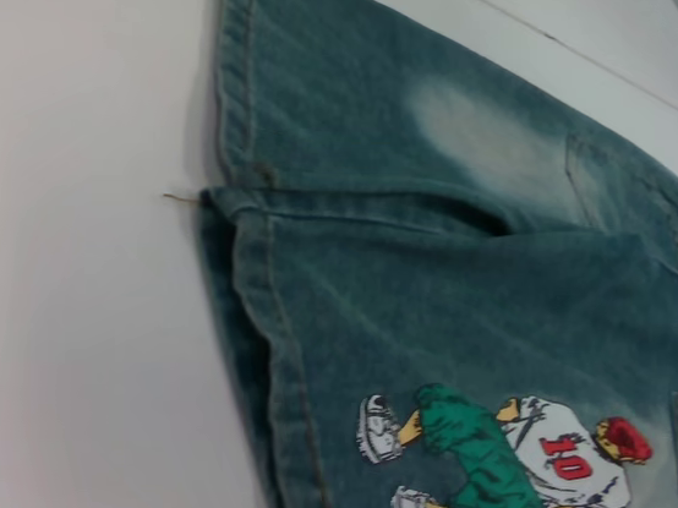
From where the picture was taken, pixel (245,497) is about 21.3 cm away.
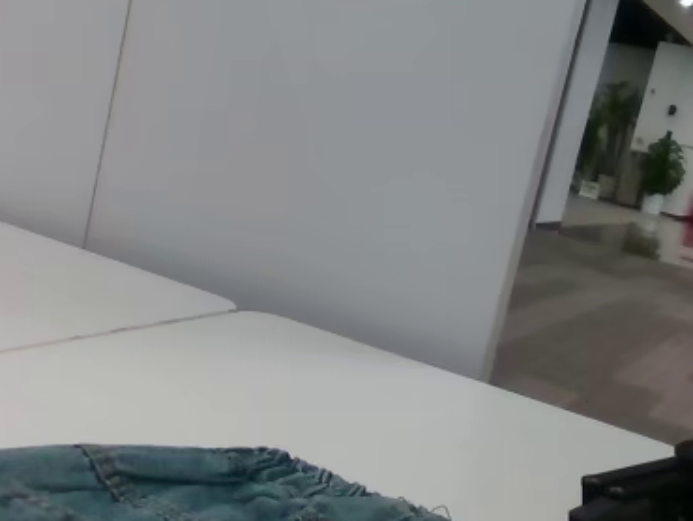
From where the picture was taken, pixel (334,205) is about 90.3 cm away.
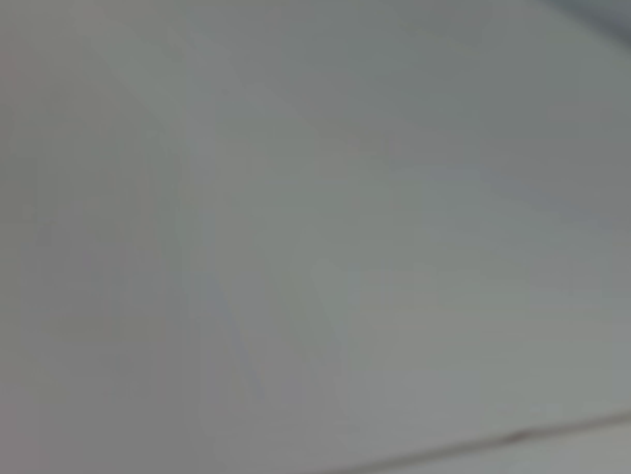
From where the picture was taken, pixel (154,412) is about 43.8 cm away.
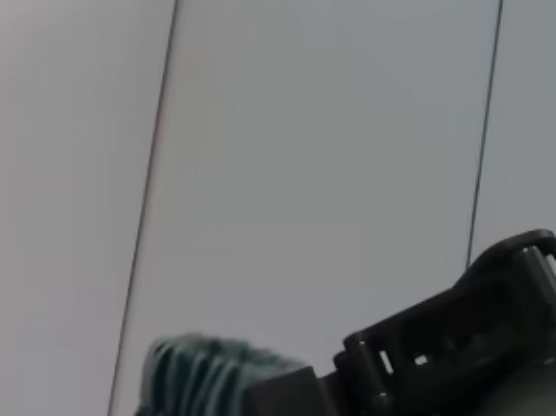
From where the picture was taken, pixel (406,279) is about 122.2 cm away.
